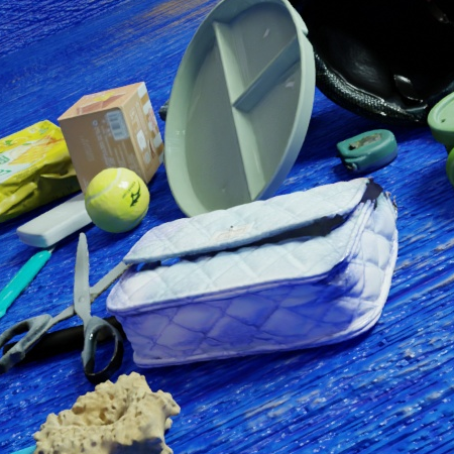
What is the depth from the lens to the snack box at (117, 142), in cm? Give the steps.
Opposite edges: (121, 86), (147, 183)
Physical span parallel to the image plane ≈ 11.1 cm
Span in the image = √((147 - 121)² + (183 - 86)²) = 100 px
Focal length ≈ 930 px
Depth = focal length × physical span / span in the image = 930 × 11.1 / 100 = 103.2 cm
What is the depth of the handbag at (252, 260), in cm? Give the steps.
Opposite edges: (107, 310), (398, 242)
Physical span parallel to the image plane ≈ 21.2 cm
Span in the image = √((398 - 107)² + (310 - 242)²) = 299 px
Depth = focal length × physical span / span in the image = 930 × 21.2 / 299 = 65.9 cm
